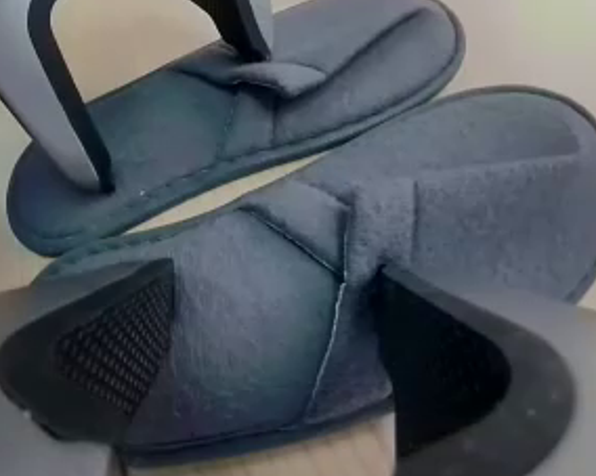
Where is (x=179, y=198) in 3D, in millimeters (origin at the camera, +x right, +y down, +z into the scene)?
(-48, -14, 123)

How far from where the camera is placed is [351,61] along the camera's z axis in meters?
0.123

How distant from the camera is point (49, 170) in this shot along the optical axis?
4.97 inches

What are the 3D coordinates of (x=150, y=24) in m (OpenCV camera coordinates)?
(-0.103, -0.138, 0.165)

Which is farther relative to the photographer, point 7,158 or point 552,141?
point 7,158

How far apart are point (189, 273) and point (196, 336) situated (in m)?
0.020

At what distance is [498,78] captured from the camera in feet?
0.466

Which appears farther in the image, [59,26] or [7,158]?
[59,26]

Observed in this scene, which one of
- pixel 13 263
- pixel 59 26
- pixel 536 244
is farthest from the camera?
pixel 59 26

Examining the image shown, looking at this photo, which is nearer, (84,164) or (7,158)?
(84,164)

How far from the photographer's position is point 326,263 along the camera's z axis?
105 mm

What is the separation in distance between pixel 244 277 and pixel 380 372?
0.051 m

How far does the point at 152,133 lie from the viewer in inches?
5.06

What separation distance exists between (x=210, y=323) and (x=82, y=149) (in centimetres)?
7.5

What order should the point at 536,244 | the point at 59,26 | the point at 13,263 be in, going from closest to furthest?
1. the point at 536,244
2. the point at 13,263
3. the point at 59,26

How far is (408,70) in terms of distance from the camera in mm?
127

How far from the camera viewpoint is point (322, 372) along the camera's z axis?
0.099 metres

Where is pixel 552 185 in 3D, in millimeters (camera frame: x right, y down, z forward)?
(93, -11, 100)

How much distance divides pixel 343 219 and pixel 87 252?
102mm

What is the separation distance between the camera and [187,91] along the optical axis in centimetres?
13.2

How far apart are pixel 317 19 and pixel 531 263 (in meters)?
0.141

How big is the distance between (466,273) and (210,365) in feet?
0.269

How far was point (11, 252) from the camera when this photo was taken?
4.75 inches
